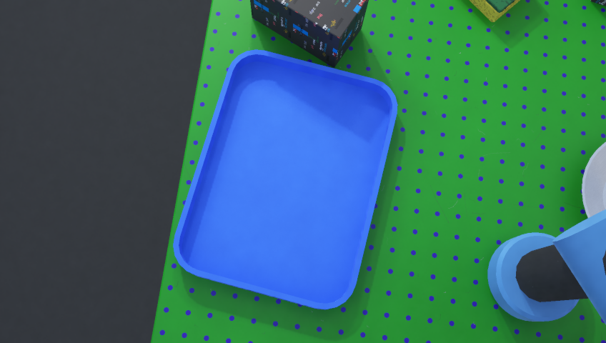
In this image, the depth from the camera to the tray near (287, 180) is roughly 67.7cm.
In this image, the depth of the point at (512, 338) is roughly 64.5cm.
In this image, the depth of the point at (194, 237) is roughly 65.8cm.
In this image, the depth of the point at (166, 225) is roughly 142.9cm.
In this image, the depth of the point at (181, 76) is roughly 152.2cm.
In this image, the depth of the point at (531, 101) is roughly 71.3cm.
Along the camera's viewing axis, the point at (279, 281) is 65.0cm out.
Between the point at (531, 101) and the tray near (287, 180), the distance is 30.6cm.
